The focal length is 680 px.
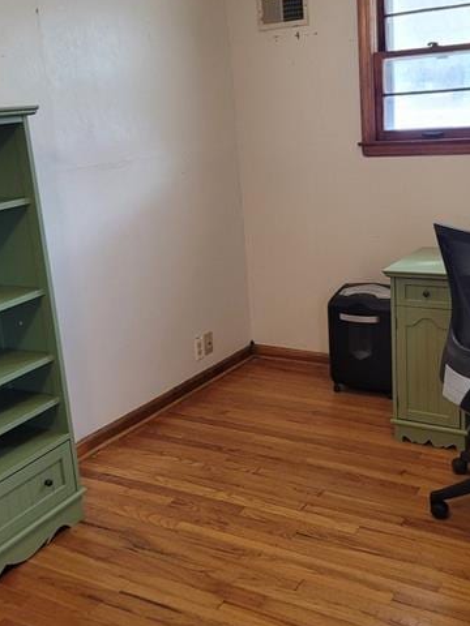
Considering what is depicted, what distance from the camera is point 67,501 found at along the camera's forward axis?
2.77m

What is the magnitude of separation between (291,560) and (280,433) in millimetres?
966

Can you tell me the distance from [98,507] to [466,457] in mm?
1530

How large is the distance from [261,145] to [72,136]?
1.37 m

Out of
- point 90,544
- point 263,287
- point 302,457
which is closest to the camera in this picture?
point 90,544

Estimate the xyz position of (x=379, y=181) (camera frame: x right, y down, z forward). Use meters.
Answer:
(0.81, -0.73, 3.74)

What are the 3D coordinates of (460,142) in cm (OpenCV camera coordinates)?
(116, -88, 341)

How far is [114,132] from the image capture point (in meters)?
3.27

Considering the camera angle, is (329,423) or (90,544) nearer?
(90,544)

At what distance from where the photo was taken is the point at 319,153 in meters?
3.88

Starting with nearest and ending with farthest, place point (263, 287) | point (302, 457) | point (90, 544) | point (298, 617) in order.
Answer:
1. point (298, 617)
2. point (90, 544)
3. point (302, 457)
4. point (263, 287)

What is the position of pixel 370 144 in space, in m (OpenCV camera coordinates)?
(0.75, -0.94, 3.69)

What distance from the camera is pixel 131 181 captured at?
3.40 meters

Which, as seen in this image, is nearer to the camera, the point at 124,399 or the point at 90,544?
the point at 90,544

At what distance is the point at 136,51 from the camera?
3346 mm

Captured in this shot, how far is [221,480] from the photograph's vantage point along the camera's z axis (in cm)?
304

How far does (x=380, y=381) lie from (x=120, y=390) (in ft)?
4.46

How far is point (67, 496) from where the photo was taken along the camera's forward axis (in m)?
2.78

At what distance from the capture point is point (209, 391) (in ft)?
13.0

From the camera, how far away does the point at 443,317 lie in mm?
3000

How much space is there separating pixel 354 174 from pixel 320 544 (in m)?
2.08

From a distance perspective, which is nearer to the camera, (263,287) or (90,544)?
(90,544)

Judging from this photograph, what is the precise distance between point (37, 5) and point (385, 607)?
8.68 ft
